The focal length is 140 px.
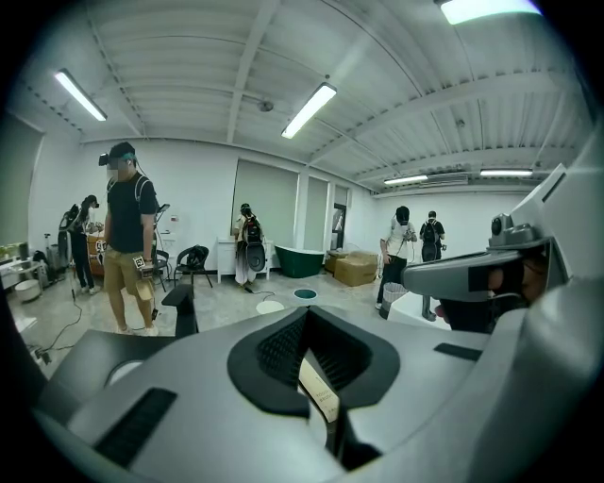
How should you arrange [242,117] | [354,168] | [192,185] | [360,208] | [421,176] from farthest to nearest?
[360,208] > [354,168] > [421,176] > [192,185] > [242,117]

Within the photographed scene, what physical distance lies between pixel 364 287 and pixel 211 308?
263.0cm

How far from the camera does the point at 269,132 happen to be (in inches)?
89.04

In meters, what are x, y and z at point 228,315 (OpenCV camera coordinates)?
(-0.885, 0.904, 1.442)

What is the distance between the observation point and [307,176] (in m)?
3.492

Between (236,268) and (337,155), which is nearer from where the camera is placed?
(236,268)

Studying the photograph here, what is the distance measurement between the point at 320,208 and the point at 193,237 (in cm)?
308.6

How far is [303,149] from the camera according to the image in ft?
9.394

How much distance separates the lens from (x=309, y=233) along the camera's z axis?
12.369ft

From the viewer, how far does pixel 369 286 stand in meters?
2.692

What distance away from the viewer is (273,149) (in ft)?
8.877

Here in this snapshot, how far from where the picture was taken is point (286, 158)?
2913 mm

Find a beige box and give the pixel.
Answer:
(319, 391)

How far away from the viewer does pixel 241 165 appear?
2.722 metres

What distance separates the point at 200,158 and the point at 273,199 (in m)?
1.759

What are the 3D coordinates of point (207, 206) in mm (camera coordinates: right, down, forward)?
(-1873, -632, 2408)

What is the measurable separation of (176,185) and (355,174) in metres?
4.399
